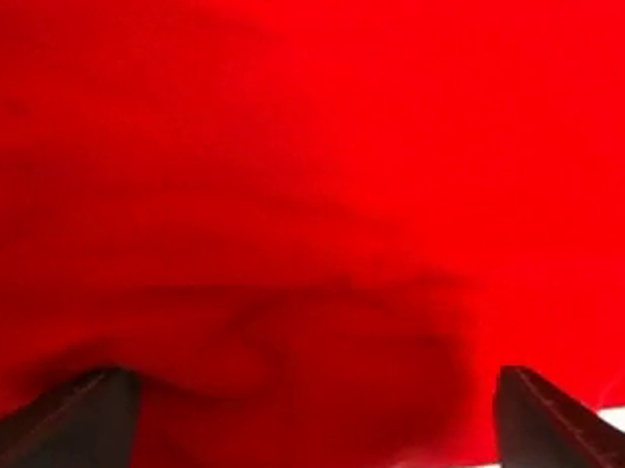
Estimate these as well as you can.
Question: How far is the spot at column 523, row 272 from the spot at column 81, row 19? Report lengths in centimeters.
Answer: 10.0 centimeters

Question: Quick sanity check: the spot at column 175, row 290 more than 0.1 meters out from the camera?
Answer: Yes

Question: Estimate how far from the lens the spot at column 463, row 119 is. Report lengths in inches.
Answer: 5.8 inches

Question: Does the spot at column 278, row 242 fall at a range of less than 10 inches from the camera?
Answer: Yes

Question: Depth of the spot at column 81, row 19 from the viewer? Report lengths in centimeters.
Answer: 12.3 centimeters

